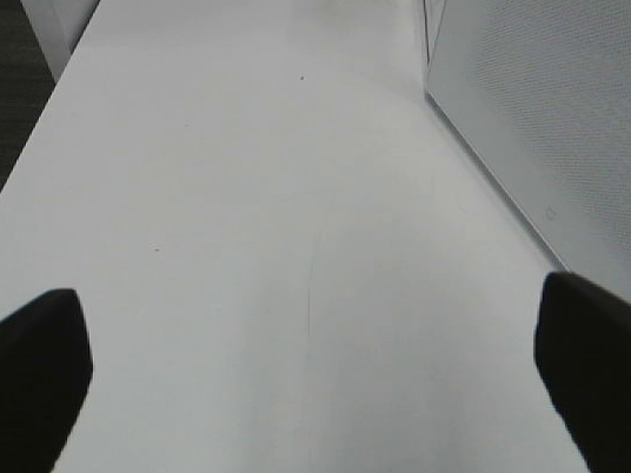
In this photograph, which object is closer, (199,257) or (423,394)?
(423,394)

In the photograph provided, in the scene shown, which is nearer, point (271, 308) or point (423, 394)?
point (423, 394)

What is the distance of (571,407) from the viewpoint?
112mm

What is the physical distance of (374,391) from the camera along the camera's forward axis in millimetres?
373

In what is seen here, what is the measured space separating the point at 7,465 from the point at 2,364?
0.64 inches

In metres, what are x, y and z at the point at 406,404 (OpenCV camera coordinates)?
(0.057, 0.105, 0.369)

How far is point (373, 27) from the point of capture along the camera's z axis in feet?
2.000

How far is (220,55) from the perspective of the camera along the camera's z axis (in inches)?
22.67

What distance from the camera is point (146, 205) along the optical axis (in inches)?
18.10

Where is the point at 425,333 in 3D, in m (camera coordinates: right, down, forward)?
(0.075, 0.066, 0.398)

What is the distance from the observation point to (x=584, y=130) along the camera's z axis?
1.180 ft

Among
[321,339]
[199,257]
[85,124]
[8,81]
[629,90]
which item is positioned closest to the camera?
[629,90]

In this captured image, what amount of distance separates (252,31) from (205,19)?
2.15 inches

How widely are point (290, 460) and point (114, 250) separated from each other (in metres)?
0.201

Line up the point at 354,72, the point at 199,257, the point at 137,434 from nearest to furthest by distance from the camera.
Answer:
the point at 137,434, the point at 199,257, the point at 354,72

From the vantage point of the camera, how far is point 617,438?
9.8cm

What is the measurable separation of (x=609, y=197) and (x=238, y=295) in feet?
0.817

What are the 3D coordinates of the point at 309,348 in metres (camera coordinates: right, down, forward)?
(-0.004, 0.075, 0.390)

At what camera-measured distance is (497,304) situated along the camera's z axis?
41.3cm

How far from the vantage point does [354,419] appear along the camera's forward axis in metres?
0.362

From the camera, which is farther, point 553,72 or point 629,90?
point 553,72

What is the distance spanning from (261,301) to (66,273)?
14.3cm

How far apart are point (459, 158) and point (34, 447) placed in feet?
1.455
